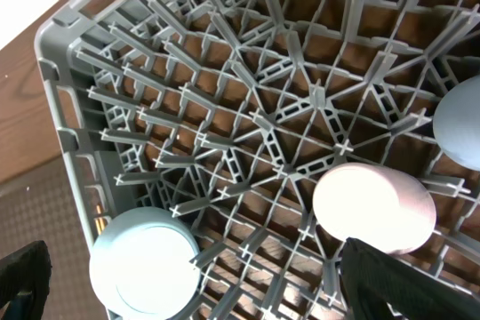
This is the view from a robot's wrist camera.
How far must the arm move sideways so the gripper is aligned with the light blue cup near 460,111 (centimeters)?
right: 19.0 centimetres

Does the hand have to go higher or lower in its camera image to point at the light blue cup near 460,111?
up

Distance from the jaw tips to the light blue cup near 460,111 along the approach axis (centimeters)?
approximately 13.3 centimetres

